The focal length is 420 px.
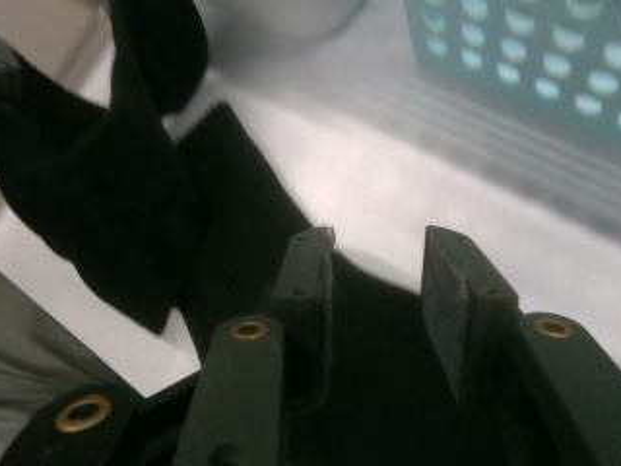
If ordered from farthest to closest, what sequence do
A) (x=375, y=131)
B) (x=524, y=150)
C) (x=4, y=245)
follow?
(x=4, y=245), (x=375, y=131), (x=524, y=150)

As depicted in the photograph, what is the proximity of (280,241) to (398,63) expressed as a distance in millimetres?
97

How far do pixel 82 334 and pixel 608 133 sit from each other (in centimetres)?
24.6

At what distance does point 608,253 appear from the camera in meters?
0.149

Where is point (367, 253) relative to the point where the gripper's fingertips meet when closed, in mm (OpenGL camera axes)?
(8, -2, -66)

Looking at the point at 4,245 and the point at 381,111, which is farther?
the point at 4,245

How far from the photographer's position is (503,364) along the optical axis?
2.80 inches

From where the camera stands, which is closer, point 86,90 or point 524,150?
point 524,150

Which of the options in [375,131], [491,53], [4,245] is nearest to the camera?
[491,53]

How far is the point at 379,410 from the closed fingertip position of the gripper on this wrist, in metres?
0.077

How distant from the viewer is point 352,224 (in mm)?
182

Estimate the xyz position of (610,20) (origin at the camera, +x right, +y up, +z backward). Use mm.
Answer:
(77, 55, -102)

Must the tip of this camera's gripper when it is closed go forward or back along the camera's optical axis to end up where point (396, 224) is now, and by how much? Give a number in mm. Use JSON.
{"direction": "forward", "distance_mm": 64}

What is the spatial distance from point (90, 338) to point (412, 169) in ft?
0.565

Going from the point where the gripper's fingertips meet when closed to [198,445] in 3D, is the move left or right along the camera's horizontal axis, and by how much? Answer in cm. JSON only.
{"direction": "left", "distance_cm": 2.9}

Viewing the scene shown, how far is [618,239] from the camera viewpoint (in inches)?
5.86

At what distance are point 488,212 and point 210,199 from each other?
0.407 feet

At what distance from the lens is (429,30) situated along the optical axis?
0.507 feet

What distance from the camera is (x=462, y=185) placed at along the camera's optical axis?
0.560 feet

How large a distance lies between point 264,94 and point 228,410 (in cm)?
17.9

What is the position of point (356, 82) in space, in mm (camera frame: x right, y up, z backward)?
(21, 70, -194)

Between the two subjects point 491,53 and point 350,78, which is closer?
point 491,53

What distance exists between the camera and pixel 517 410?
0.066 metres

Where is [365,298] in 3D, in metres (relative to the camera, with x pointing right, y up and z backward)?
(0.023, -0.026, -0.170)

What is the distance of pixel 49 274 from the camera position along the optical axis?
226mm

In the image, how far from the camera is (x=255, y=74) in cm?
21.1

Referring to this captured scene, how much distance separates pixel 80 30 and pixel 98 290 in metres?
0.156
